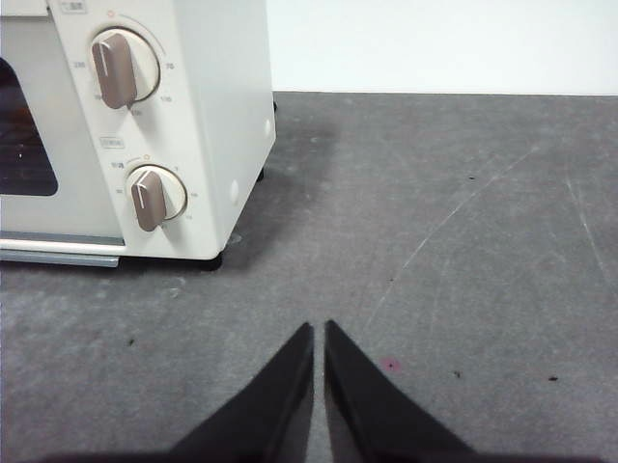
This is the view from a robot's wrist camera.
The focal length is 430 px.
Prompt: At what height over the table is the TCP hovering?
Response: about 4.4 inches

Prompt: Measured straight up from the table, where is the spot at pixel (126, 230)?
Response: about 1.9 inches

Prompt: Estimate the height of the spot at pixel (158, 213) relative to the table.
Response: about 2.8 inches

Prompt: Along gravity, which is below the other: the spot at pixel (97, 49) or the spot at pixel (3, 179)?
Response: the spot at pixel (3, 179)

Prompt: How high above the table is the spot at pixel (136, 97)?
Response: about 5.4 inches

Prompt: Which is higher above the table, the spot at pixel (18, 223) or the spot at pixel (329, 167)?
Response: the spot at pixel (18, 223)

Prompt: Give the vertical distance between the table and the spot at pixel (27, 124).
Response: about 4.6 inches

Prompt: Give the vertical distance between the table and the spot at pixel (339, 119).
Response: about 0.0 inches

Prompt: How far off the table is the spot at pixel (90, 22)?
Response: about 6.8 inches

